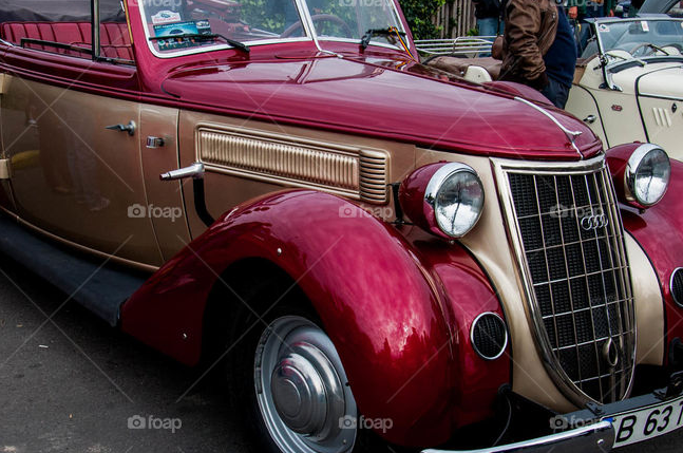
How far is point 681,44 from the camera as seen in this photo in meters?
6.88

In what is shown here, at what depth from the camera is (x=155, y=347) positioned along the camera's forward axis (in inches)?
125

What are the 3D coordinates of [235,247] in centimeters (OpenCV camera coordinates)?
(-35, 7, 273)

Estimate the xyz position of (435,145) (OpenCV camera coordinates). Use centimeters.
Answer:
(31, -27, 272)

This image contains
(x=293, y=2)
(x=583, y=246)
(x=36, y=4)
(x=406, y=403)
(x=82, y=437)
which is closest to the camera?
(x=406, y=403)

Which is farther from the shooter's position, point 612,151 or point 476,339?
point 612,151

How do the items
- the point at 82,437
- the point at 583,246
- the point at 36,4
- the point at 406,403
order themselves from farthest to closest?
1. the point at 36,4
2. the point at 82,437
3. the point at 583,246
4. the point at 406,403

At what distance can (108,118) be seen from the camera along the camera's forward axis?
3814 mm

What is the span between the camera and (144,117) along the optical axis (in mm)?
3633

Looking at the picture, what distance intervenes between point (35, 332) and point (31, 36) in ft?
7.03

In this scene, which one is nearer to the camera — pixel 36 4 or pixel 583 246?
pixel 583 246

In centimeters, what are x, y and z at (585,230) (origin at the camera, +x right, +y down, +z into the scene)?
(81, 1, 274)

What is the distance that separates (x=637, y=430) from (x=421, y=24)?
36.1 feet

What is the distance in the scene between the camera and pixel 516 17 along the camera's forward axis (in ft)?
18.4

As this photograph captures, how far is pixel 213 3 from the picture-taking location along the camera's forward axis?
12.6ft

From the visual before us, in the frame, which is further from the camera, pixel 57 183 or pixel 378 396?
pixel 57 183

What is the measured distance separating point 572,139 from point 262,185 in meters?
1.16

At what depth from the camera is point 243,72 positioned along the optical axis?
3511 millimetres

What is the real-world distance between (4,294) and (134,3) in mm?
1984

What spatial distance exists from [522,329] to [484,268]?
0.22 m

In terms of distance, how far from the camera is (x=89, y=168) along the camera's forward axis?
13.2ft

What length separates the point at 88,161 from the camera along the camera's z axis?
4.01 metres

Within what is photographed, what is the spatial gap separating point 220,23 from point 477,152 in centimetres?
171
